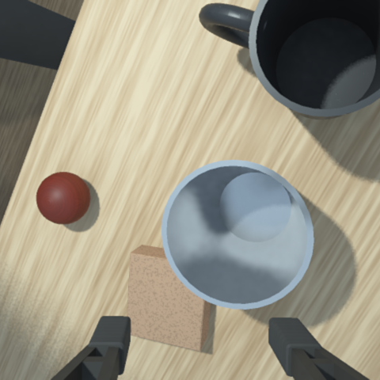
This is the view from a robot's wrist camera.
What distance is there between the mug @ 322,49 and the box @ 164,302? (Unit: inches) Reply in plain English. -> The direct distance between the mug @ 322,49 and the box @ 164,302 works out to 7.8 in.
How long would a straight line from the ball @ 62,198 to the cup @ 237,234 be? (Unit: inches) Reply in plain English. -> The cup @ 237,234 lies at a distance from the ball @ 62,198 of about 5.0 in.
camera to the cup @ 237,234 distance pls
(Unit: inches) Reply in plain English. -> The camera is separated from the cup @ 237,234 by 12.2 in.
